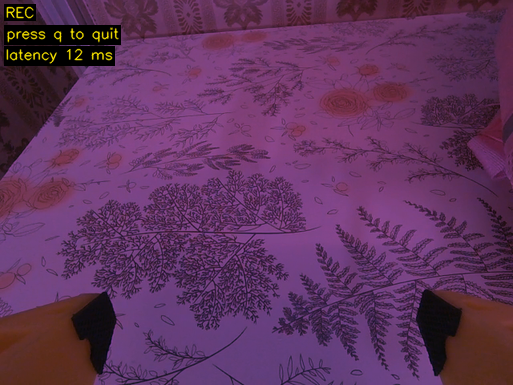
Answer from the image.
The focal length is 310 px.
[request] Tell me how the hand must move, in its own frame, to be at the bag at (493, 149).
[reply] 13.9 cm right; 1.4 cm up; 11.0 cm forward
